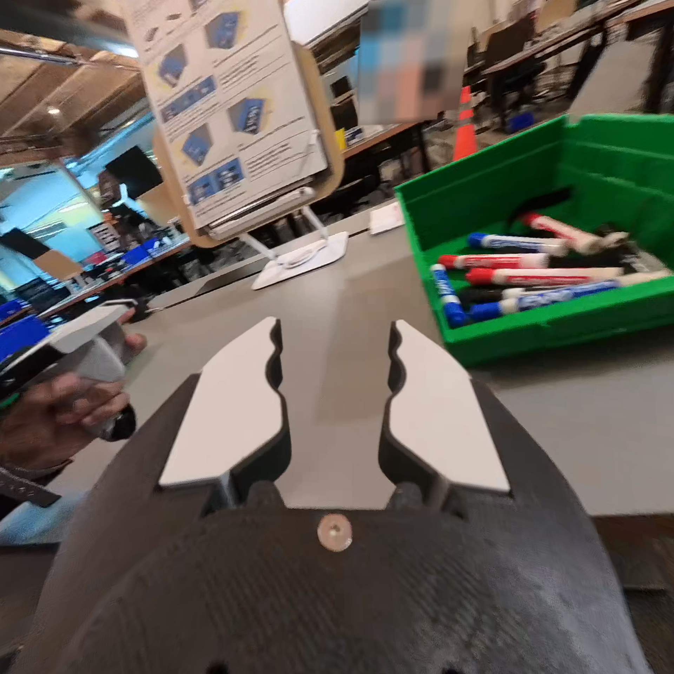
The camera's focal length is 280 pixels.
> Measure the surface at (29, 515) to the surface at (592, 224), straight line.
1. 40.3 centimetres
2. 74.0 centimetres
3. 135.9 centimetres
2. 74.0 centimetres
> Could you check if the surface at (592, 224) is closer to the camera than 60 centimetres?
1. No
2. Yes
2. Yes
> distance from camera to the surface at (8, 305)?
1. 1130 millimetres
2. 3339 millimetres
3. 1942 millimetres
2. 3339 millimetres
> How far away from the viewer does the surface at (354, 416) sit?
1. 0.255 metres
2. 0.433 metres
1. 0.255 metres
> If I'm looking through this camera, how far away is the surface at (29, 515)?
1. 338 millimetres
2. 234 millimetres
1. 338 millimetres
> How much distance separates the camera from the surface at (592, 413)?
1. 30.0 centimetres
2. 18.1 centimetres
2. 18.1 centimetres
